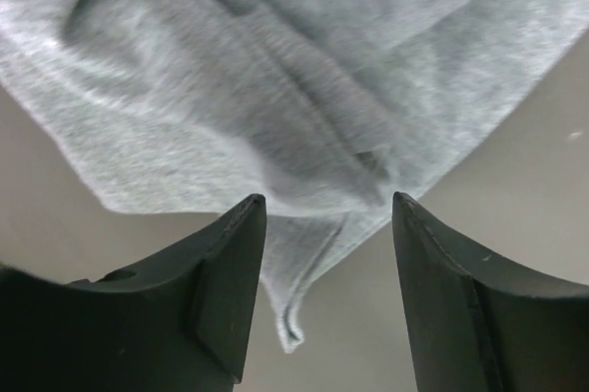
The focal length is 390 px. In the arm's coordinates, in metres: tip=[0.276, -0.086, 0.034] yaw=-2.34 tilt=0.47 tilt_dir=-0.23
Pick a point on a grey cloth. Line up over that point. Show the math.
Grey cloth: at (315, 62)
Going straight down, the gripper lands at: (327, 203)
Error right in the picture ~ -0.005 m
Error up in the picture ~ 0.052 m
Picture right, in the arm's axes = (cos(yaw), sin(yaw)) = (cos(-2.34), sin(-2.34)) = (-0.696, -0.718)
Picture up, in the arm's axes = (-sin(yaw), cos(yaw)) = (0.718, -0.696)
Move = error right * picture right + error up * picture up = -0.005 * (-0.696, -0.718) + 0.052 * (0.718, -0.696) = (0.041, -0.033) m
Target = tip + move = (0.276, -0.086) + (0.041, -0.033) = (0.317, -0.119) m
Length of the move = sqrt(0.041**2 + (-0.033)**2) = 0.053 m
Lined up before the move (within 0.02 m)? 0.053 >= 0.02, so no
